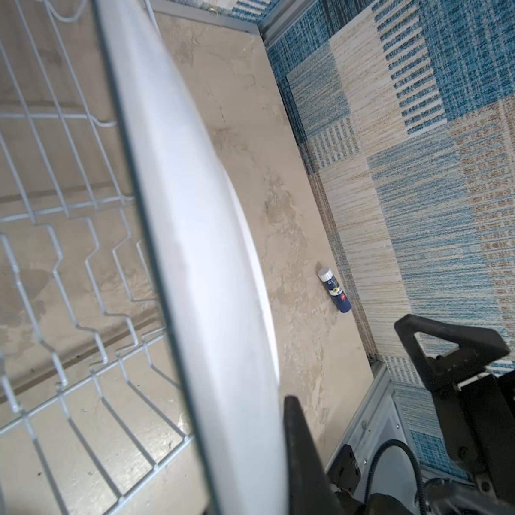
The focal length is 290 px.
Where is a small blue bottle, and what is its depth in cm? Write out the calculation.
Pixel: (326, 276)
Opposite edges: (321, 267), (347, 311)
Apparent span = sqrt((347 - 321)^2 + (311 - 267)^2) = 51 px
True span: about 10.1 cm
Distance from the camera = focal length * true span / apparent span = 290 * 10.1 / 51 = 57.4 cm
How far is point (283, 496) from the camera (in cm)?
5.8
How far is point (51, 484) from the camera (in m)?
0.243
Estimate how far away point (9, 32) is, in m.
0.279
